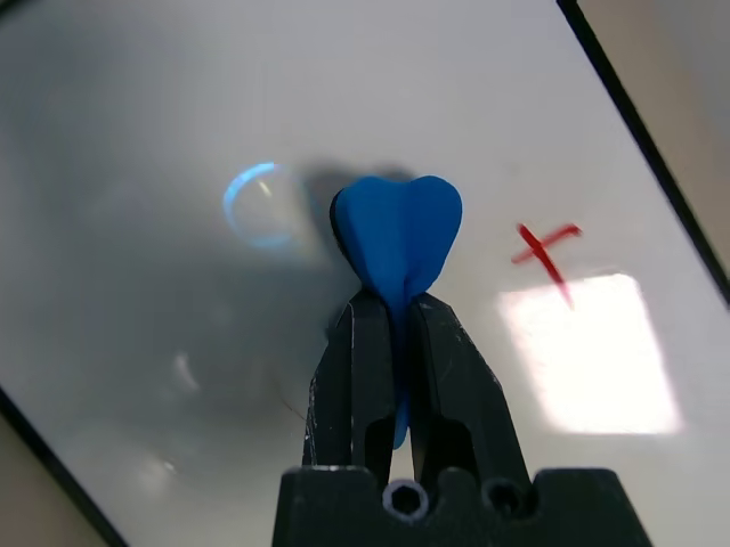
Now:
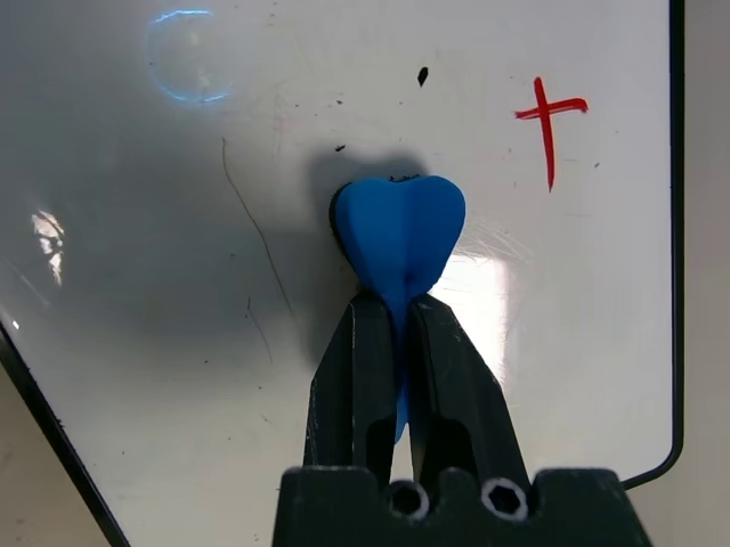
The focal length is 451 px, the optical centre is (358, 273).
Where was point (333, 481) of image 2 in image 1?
on the gripper
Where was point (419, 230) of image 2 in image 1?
moved
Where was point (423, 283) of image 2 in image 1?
on the gripper
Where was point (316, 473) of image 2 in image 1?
on the gripper
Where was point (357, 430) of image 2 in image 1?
on the gripper
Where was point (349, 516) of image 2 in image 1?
on the gripper
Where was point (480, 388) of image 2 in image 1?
on the gripper
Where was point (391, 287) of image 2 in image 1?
moved
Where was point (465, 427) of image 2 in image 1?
on the gripper
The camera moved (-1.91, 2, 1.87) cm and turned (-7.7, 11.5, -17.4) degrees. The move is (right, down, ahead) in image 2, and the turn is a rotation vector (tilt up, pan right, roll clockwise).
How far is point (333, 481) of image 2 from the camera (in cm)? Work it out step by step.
Same point in image 1: it moves with the camera, so can't triangulate
Estimated depth ≈ 6.1 cm
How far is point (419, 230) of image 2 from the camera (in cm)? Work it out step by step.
Same point in image 1: it moved, so can't triangulate
Estimated depth ≈ 11.4 cm
